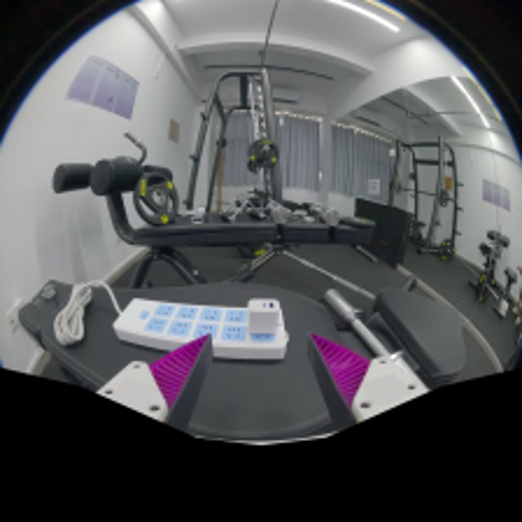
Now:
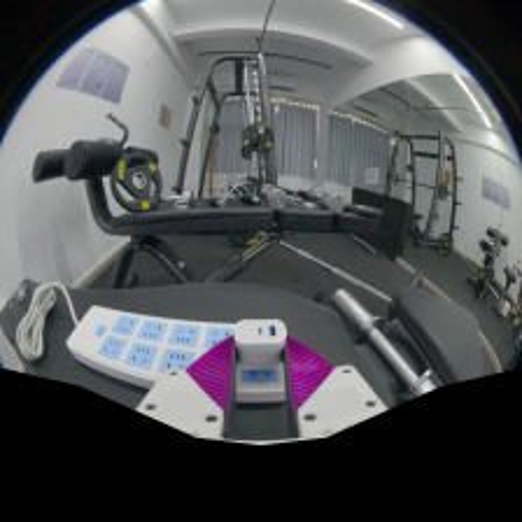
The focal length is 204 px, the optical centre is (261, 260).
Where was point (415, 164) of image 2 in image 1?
[417, 171]
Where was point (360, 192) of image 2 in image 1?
[362, 202]
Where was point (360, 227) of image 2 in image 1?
[354, 237]
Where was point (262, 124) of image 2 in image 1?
[267, 140]
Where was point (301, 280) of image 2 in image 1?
[305, 288]
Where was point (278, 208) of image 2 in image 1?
[281, 223]
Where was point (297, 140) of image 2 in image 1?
[301, 153]
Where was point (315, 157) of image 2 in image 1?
[320, 169]
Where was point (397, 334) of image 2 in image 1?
[377, 325]
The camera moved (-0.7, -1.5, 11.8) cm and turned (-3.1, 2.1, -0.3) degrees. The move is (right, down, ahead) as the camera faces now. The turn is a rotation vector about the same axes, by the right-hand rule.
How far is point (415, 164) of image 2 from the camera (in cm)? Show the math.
Same point in image 1: (417, 171)
Lens distortion: too large to triangulate
Depth by eye: about 347.2 cm
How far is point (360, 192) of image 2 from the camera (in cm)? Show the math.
Same point in image 1: (362, 202)
Lens distortion: too large to triangulate
Depth by eye: about 263.4 cm
